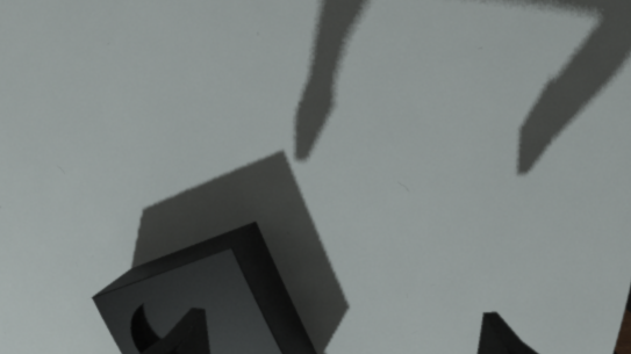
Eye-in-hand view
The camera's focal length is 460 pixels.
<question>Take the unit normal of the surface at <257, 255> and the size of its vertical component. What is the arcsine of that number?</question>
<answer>0 degrees</answer>
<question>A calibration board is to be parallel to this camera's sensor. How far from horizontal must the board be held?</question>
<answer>11 degrees</answer>
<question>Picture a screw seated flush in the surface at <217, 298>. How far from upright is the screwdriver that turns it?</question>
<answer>0 degrees</answer>
